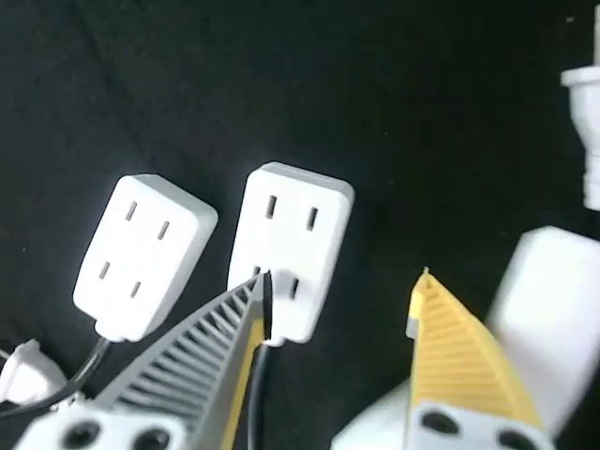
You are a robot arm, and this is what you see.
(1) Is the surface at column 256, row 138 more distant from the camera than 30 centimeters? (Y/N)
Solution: N.
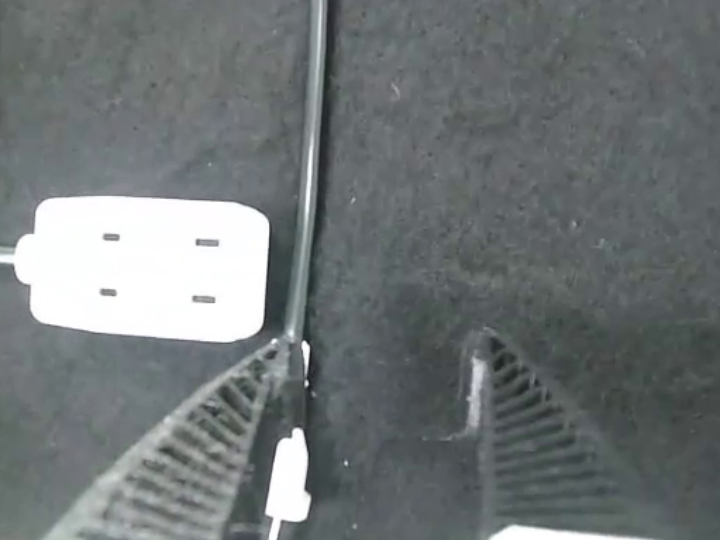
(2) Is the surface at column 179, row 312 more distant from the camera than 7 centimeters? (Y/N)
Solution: Y.
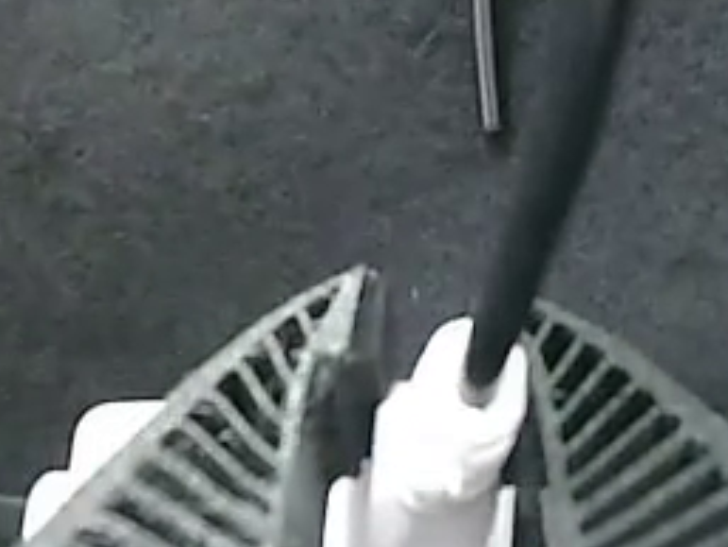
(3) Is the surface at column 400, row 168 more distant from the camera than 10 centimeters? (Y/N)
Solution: Y.
